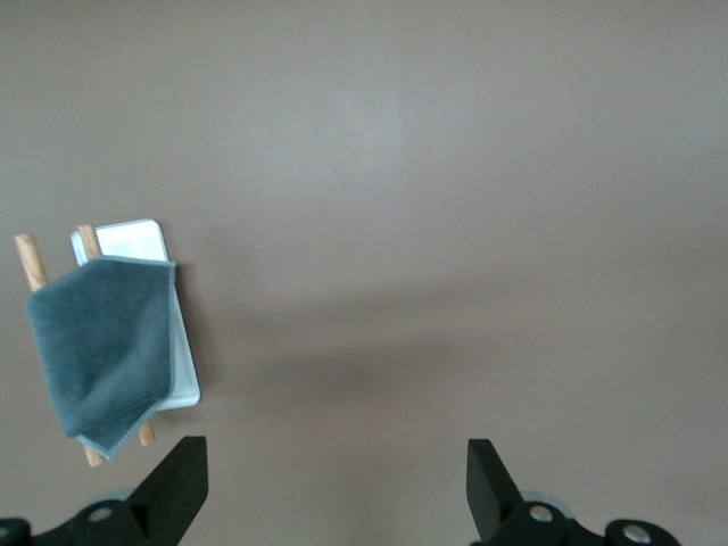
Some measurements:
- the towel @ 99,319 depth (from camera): 17.3 in
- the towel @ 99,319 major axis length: 7.7 in
